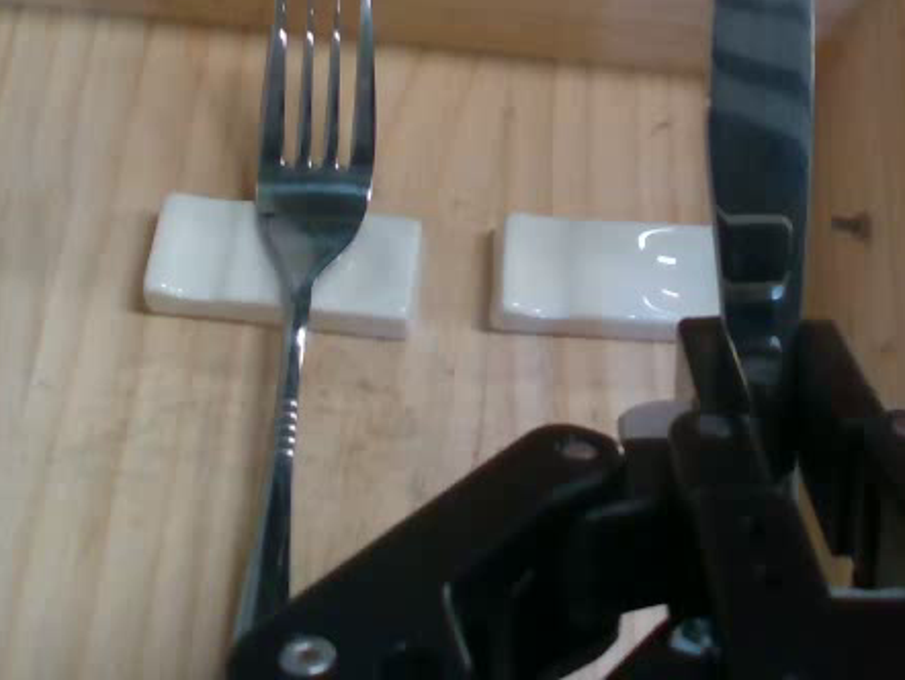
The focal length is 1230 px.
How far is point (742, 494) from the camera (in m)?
0.12
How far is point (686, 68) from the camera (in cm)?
40.6
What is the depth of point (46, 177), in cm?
37.4
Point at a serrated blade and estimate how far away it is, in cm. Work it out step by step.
Pixel: (764, 66)
Edge pixels: (711, 71), (813, 71)
Span in the image = 813 − 711 = 102 px
Actual span ≈ 1.4 cm
Distance from the camera = focal length × actual span ÷ span in the image = 1230 × 1.4 ÷ 102 = 16.9 cm
